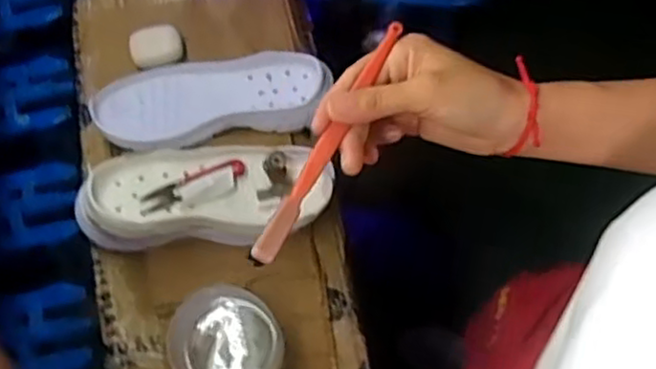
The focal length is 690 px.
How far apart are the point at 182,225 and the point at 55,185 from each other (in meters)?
0.235

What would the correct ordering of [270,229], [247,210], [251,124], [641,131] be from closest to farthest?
[270,229] < [641,131] < [247,210] < [251,124]

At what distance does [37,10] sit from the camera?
2.851 feet

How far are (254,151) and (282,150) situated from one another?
28 millimetres

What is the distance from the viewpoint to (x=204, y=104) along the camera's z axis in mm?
731

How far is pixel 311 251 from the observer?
27.60 inches

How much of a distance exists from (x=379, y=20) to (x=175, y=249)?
58.4cm

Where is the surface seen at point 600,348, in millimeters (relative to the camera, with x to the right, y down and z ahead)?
(115, 69, 293)

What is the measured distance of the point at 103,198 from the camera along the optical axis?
648mm

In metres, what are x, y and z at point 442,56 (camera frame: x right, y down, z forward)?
(0.068, -0.075, 0.409)

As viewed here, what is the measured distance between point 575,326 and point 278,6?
0.591m

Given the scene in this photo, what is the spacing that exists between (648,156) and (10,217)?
641mm

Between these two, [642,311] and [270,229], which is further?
[270,229]

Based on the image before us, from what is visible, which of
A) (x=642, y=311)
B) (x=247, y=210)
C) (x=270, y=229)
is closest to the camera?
(x=642, y=311)

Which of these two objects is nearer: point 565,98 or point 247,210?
point 565,98

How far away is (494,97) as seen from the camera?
40.7 centimetres

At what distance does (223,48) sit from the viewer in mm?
791

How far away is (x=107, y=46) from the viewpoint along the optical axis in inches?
30.40

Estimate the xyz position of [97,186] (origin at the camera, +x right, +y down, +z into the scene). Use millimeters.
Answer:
(-218, 2, 654)

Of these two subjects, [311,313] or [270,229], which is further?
[311,313]

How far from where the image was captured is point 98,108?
73.1 cm

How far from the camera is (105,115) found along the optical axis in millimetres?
726

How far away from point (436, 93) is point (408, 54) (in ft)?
0.114
